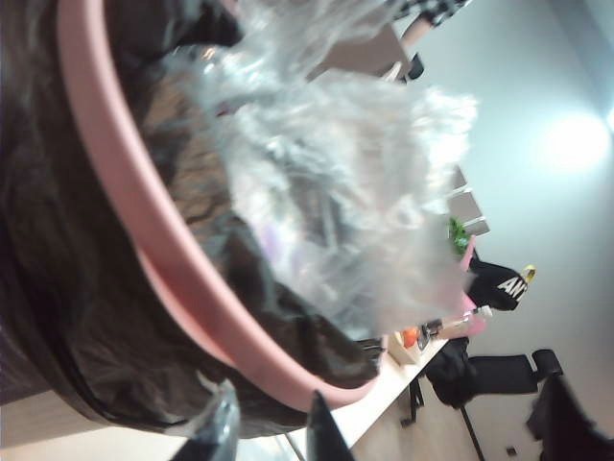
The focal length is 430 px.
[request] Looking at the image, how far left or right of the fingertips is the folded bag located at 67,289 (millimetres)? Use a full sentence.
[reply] Seen from the wrist camera, the folded bag located at 67,289 is offset from the fingertips by 77 mm left.
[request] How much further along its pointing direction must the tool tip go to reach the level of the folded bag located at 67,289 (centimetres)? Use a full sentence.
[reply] The gripper's remaining advance to be level with the folded bag located at 67,289 is 5.8 cm.
